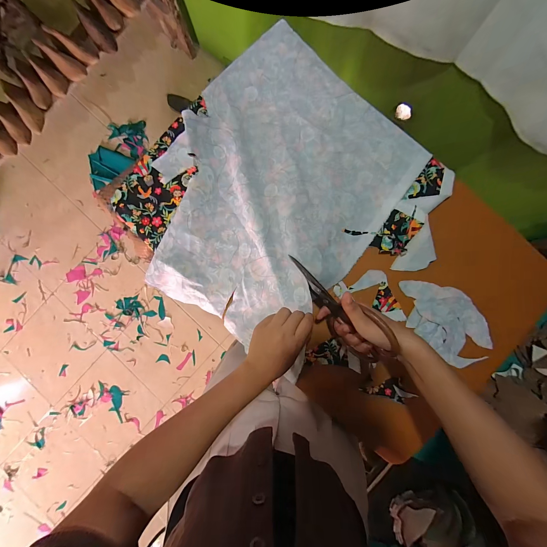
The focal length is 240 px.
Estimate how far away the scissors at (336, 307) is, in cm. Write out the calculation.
Opposite edges: (288, 255), (400, 353)
True span parallel to the image plane ≈ 22.7 cm
Apparent span = sqrt((400 - 288)^2 + (353 - 255)^2) = 149 px
Distance = focal length * true span / apparent span = 240 * 22.7 / 149 = 36.6 cm
